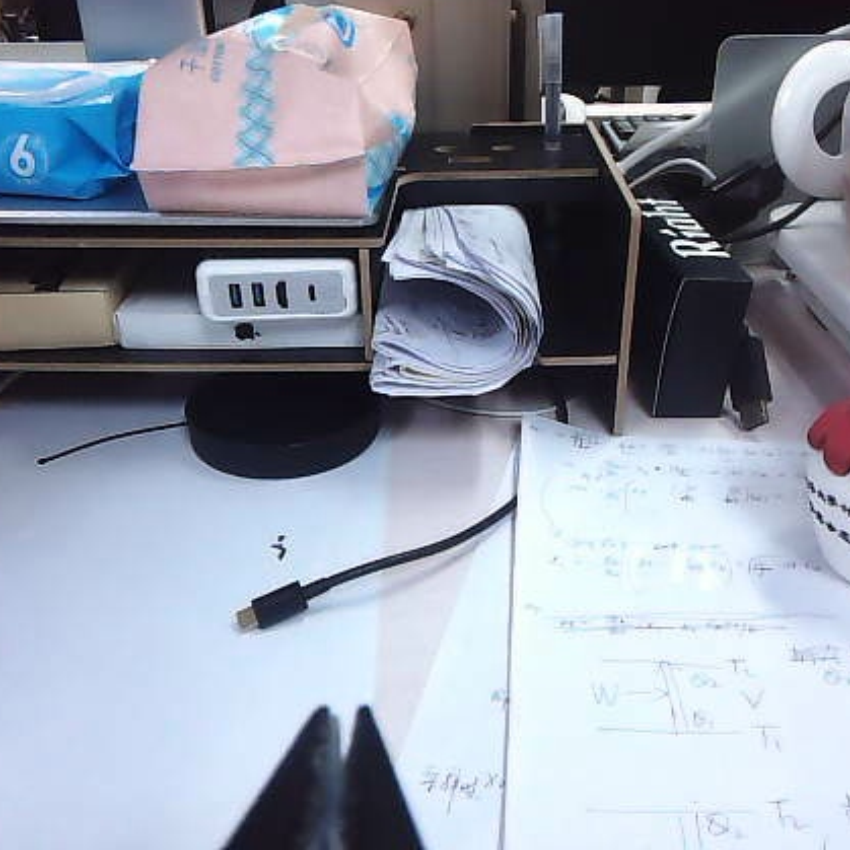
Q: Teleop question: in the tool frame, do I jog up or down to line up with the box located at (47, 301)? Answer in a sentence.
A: In the gripper frame, pointing straight at the box located at (47, 301) requires the gripper to move down.
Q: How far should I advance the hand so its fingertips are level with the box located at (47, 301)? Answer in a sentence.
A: Depth-wise, along the approach, the box located at (47, 301) lies in front of the fingers by 14 inches.
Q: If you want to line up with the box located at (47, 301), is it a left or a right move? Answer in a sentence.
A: To bring the tool in line with the box located at (47, 301), nudge it left.
